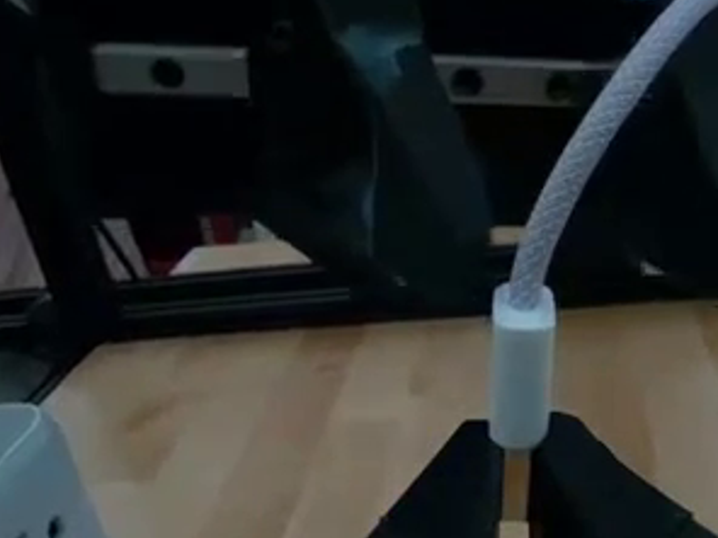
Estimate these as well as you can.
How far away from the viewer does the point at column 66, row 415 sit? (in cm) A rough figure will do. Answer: 50
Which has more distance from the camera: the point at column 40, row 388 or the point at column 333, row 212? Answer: point at column 40, row 388
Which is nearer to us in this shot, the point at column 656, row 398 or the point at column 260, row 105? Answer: point at column 260, row 105
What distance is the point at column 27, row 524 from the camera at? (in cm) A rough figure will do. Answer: 18
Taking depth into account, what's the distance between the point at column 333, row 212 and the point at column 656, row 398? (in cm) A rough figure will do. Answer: 30
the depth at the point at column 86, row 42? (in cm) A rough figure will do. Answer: 16
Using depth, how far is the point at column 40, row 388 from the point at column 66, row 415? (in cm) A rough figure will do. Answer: 6
